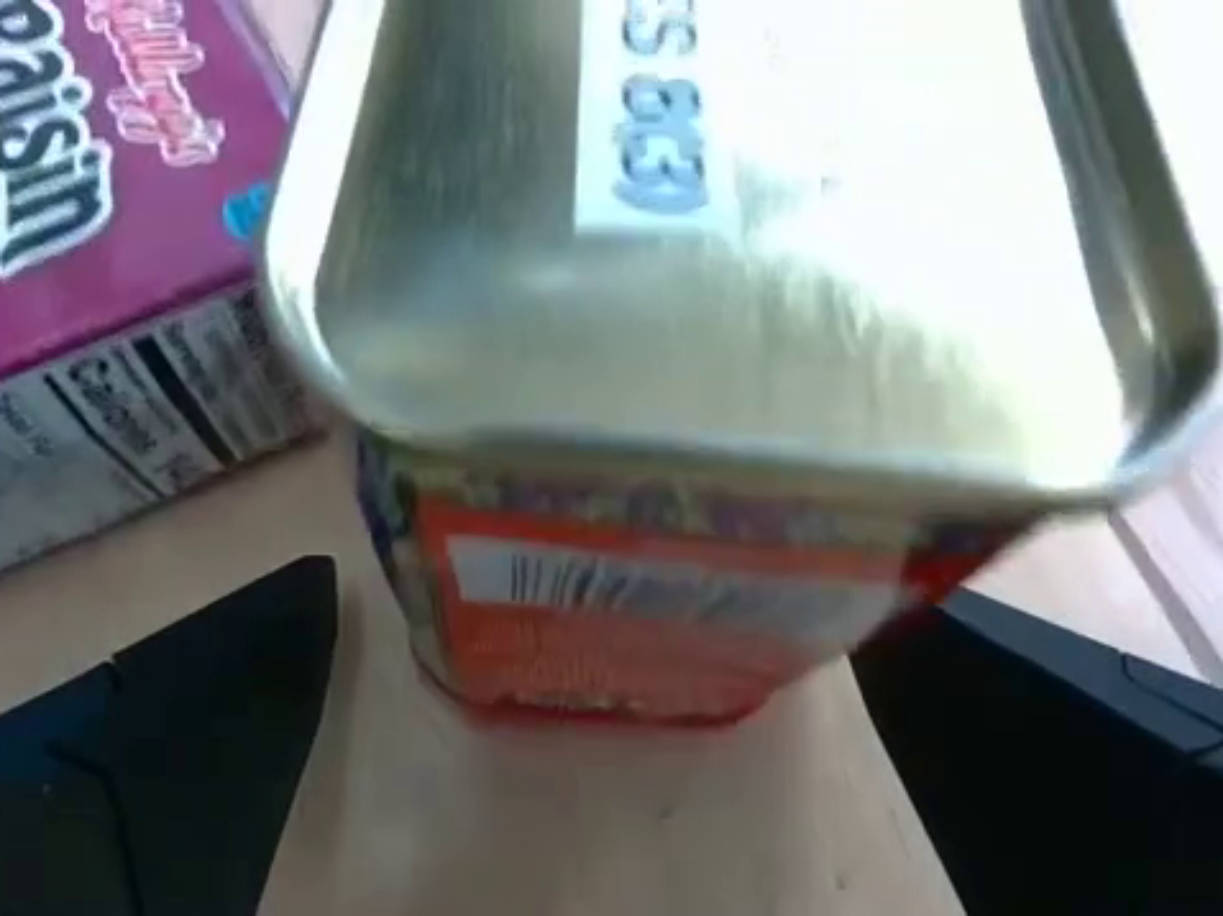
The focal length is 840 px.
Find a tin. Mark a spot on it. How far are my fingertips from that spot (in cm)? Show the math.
Where the fingertips would meet: at (610, 597), depth ≈ 10.9 cm
Tin: at (743, 333), depth ≈ 4.5 cm
Forward = object depth − fingertip depth = 4.5 − 10.9 = -6.4 cm
Right of the fingertips ≈ 0.1 cm
Down from the fingertips ≈ -2.5 cm
Total distance = √(forward² + right² + down²) = √((-6.4)² + 0.1² + (-2.5)²) = 6.9 cm
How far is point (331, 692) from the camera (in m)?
0.110
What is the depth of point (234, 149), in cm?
9.7
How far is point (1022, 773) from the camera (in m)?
0.075
